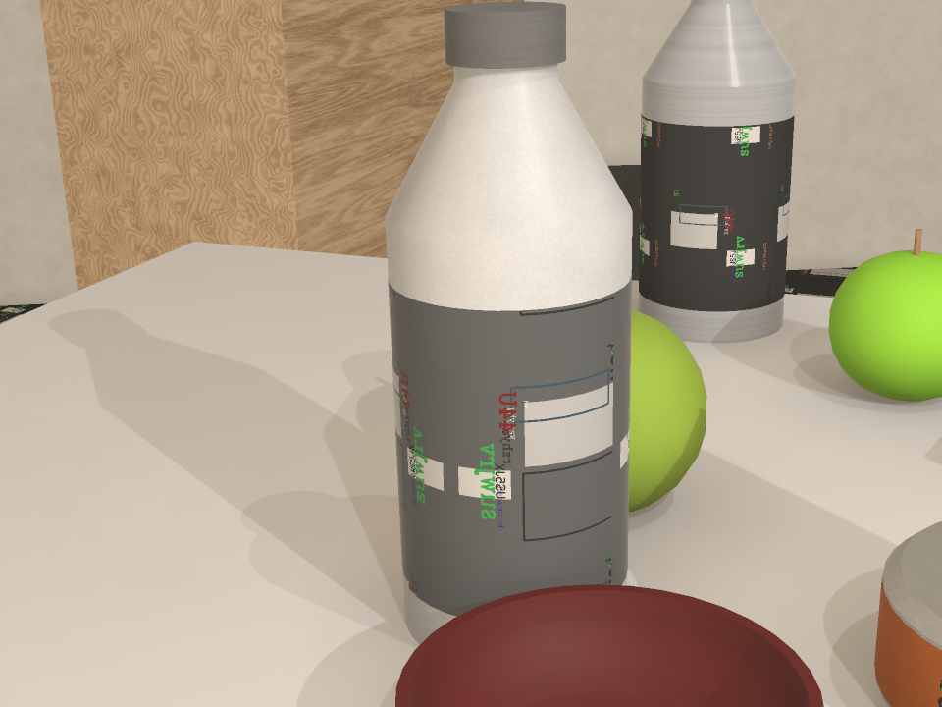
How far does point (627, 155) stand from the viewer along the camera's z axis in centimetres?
373.9

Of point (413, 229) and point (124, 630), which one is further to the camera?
point (124, 630)

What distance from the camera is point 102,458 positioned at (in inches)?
19.39

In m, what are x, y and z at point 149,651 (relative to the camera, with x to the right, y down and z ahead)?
(-0.089, 0.083, 0.365)

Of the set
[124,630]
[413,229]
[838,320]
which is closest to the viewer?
[413,229]

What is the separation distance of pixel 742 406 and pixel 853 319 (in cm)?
5.4

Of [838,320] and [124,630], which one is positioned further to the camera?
[838,320]

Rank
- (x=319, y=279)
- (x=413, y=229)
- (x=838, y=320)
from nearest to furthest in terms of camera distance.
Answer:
1. (x=413, y=229)
2. (x=838, y=320)
3. (x=319, y=279)

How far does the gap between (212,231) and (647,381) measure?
3.999 feet

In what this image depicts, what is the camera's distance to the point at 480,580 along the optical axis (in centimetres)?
34.3

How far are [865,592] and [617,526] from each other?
0.09 m

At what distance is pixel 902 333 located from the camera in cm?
49.5

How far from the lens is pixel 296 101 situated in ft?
4.85

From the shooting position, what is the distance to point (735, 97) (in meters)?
0.56

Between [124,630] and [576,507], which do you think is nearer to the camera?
[576,507]

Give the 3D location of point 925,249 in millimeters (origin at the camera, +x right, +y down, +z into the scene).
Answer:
(1343, -306, 3895)

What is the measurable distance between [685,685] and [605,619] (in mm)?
26

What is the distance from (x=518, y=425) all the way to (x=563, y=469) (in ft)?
0.06

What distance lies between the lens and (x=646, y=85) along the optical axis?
0.58m

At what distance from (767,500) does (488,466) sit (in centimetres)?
14.9

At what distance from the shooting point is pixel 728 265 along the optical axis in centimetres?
58.4

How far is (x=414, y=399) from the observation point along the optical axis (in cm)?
33.8

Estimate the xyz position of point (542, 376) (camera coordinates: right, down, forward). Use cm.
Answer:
(1.7, 0.6, 32.3)
